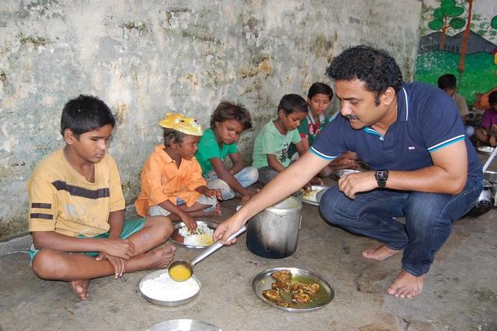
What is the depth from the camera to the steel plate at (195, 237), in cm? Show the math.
Edge pixels: (170, 236), (212, 235)
Actual size across the view ≈ 30.0 cm
Size in pixels = √((212 - 170)² + (236 - 235)²) = 42 px
Focal length ≈ 410 px
Distance = focal length · actual size / size in pixels = 410 · 30.0 / 42 = 292.9 cm
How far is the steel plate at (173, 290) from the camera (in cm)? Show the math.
Edge pixels: (139, 282), (197, 295)
Actual size across the view ≈ 31.2 cm
Size in pixels = √((197 - 139)² + (295 - 282)²) = 59 px
Distance = focal length · actual size / size in pixels = 410 · 31.2 / 59 = 216.8 cm
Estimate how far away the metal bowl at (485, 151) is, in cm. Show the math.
Edge pixels: (476, 148), (495, 149)
Actual size across the view ≈ 29.6 cm
Size in pixels = √((495 - 476)² + (149 - 148)²) = 19 px
Distance = focal length · actual size / size in pixels = 410 · 29.6 / 19 = 638.7 cm
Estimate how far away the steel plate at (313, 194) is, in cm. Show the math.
Edge pixels: (294, 196), (328, 187)
Actual size across the view ≈ 32.6 cm
Size in pixels = √((328 - 294)² + (196 - 187)²) = 35 px
Distance = focal length · actual size / size in pixels = 410 · 32.6 / 35 = 381.9 cm
